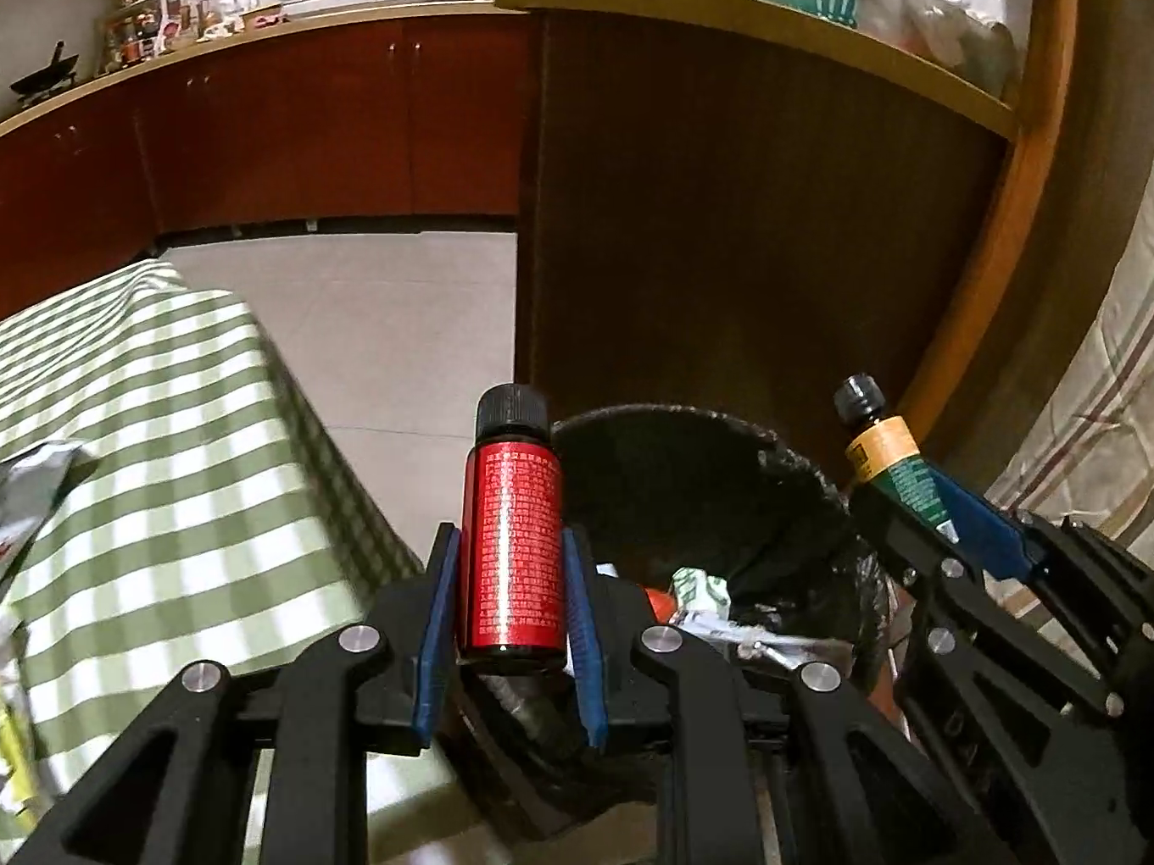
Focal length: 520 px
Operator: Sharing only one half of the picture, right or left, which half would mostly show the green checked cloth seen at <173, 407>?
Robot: left
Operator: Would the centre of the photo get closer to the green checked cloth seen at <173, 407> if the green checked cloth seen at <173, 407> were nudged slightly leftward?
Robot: no
